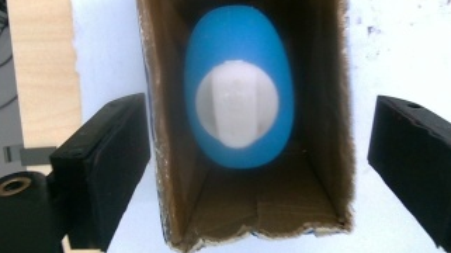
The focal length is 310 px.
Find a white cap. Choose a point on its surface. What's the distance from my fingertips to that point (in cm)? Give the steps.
Where the fingertips would meet: pixel (256, 110), depth ≈ 11.2 cm
White cap: pixel (236, 94), depth ≈ 12.0 cm
Ahead = object depth - fingertip depth = 12.0 - 11.2 = 0.8 cm
Right of the fingertips ≈ -0.7 cm
Down from the fingertips ≈ -0.5 cm
Distance = √(ahead² + right² + down²) = √(0.8² + (-0.7)² + (-0.5)²) = 1.2 cm
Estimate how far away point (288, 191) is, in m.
0.193
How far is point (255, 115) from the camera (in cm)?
12.0
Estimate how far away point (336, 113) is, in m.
0.151
